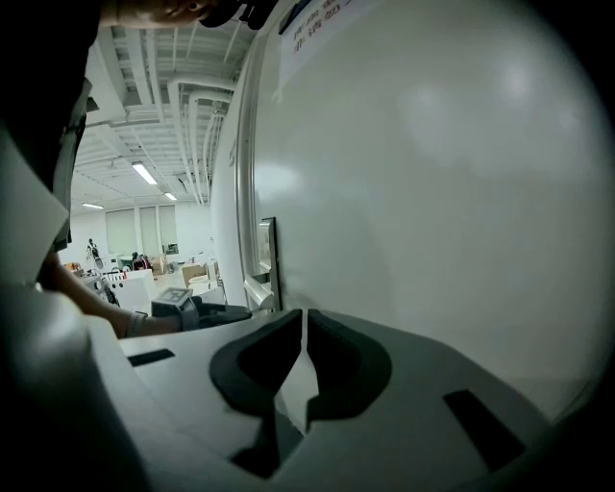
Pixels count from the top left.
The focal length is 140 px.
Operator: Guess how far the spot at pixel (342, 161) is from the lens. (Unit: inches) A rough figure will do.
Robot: 5 in
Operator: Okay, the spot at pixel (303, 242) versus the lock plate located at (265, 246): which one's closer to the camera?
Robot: the spot at pixel (303, 242)
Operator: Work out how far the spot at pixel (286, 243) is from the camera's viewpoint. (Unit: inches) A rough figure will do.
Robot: 10 in
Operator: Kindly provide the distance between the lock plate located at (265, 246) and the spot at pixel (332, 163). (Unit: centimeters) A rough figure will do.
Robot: 22 cm
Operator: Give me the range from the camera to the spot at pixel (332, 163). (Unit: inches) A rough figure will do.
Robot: 6 in
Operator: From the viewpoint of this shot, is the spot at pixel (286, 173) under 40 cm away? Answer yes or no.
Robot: yes
